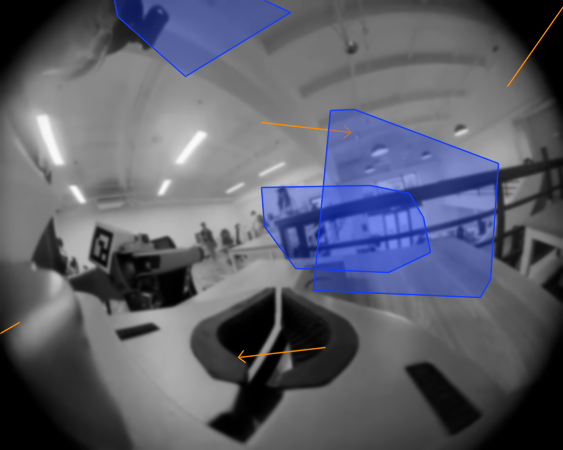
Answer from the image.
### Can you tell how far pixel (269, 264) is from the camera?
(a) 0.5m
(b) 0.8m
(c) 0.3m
(b)

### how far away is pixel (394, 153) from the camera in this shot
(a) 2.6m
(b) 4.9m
(b)

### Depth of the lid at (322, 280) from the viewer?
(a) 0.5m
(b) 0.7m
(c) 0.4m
(c)

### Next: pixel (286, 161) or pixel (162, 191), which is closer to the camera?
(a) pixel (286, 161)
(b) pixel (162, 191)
(b)

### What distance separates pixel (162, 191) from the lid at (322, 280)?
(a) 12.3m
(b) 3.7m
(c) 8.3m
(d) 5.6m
(d)

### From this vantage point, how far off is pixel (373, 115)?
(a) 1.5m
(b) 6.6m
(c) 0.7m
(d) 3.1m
(d)

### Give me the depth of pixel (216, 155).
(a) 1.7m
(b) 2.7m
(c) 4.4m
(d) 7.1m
(c)

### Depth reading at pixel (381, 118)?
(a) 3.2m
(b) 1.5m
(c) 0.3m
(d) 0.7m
(a)

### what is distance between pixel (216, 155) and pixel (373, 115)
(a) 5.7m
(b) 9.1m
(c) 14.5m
(a)

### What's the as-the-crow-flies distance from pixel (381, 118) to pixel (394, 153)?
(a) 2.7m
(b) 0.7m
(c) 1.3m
(a)

